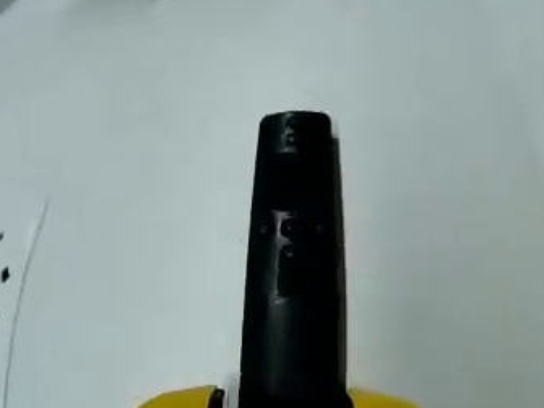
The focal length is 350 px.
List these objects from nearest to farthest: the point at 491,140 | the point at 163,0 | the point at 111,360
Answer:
the point at 111,360
the point at 491,140
the point at 163,0

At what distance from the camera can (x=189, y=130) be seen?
0.20m

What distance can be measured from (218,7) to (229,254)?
0.24 m

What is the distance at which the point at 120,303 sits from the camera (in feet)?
0.52

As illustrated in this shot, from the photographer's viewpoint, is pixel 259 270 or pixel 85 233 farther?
pixel 85 233

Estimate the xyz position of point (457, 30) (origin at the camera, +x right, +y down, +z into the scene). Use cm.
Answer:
(14.7, -14.2, 22.3)

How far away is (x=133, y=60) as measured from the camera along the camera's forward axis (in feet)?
0.85

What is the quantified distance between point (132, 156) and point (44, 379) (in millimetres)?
146

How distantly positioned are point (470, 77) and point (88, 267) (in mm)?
268

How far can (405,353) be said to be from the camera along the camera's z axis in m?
0.13

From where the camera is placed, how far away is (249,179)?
0.592ft

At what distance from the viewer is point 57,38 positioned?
0.34m

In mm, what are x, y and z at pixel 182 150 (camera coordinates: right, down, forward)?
(-53, -32, 199)

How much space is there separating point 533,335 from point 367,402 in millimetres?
98

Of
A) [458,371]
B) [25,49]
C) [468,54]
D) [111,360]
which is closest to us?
[458,371]

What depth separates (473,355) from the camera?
0.395 feet

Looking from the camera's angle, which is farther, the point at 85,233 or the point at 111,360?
the point at 85,233

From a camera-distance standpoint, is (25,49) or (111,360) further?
(25,49)

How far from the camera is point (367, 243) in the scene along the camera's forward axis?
6.06 inches

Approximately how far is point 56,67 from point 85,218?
8.70 inches

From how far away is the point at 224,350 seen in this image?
0.14 m

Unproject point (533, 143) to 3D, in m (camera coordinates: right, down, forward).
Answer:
(0.159, -0.039, 0.164)

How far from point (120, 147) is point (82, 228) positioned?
2.34 inches
